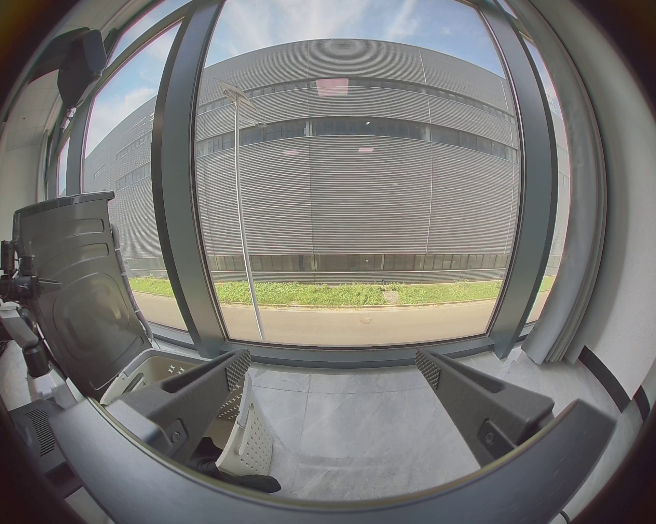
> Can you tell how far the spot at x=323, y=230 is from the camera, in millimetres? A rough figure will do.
732 mm
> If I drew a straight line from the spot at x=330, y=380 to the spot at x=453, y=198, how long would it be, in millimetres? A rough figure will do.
956 mm
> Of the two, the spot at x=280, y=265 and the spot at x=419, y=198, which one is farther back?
The spot at x=280, y=265
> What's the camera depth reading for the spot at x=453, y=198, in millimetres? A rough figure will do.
671 mm
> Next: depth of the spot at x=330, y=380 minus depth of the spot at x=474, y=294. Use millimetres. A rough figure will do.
-138 mm
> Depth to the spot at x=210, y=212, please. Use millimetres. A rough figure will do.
693 mm
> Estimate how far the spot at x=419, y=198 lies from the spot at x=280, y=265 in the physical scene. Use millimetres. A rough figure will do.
682 mm
